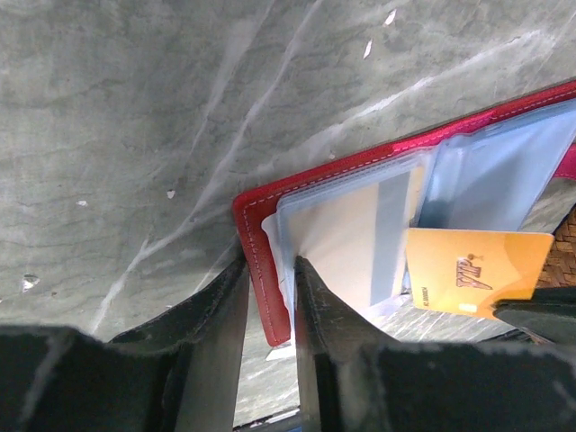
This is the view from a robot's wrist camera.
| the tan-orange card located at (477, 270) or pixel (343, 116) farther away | The tan-orange card located at (477, 270) |
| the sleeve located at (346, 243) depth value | 15.5 centimetres |
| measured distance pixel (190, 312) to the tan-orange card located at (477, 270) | 13.8 centimetres |
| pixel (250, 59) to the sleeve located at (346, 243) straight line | 8.5 centimetres |
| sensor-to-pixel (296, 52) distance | 9.6 centimetres |
